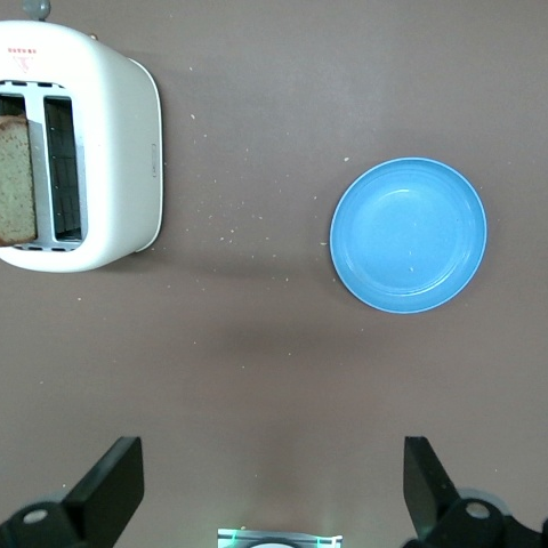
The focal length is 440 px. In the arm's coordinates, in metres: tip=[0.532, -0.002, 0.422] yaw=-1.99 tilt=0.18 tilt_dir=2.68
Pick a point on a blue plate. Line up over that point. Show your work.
Blue plate: pixel (409, 222)
Spot straight below the gripper: (297, 238)
Gap right in the picture: about 0.144 m
Gap up in the picture: about 0.019 m
Picture right, in the arm's axes = (cos(yaw), sin(yaw)) = (cos(-1.99), sin(-1.99)) = (-0.407, -0.913)
Picture up, in the arm's axes = (-sin(yaw), cos(yaw)) = (0.913, -0.407)
Move = gap right * picture right + gap up * picture up = 0.144 * (-0.407, -0.913) + 0.019 * (0.913, -0.407) = (-0.041, -0.139) m
Goal = tip + move = (0.532, -0.002) + (-0.041, -0.139) = (0.491, -0.141) m
Distance to move = sqrt((-0.041)^2 + (-0.139)^2) = 0.145 m
Lined up to begin with (within 0.02 m)? 0.145 >= 0.02, so no
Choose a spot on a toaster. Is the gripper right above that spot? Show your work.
Toaster: pixel (87, 99)
Spot straight below the gripper: (297, 238)
Gap right in the picture: about -0.179 m
Gap up in the picture: about 0.156 m
Picture right, in the arm's axes = (cos(yaw), sin(yaw)) = (cos(-1.99), sin(-1.99)) = (-0.407, -0.913)
Picture up, in the arm's axes = (-sin(yaw), cos(yaw)) = (0.913, -0.407)
Move = gap right * picture right + gap up * picture up = -0.179 * (-0.407, -0.913) + 0.156 * (0.913, -0.407) = (0.215, 0.100) m
Goal = tip + move = (0.532, -0.002) + (0.215, 0.100) = (0.747, 0.098) m
Distance to move = sqrt(0.215^2 + 0.100^2) = 0.237 m
Lined up (within 0.02 m)? 0.237 >= 0.02, so no
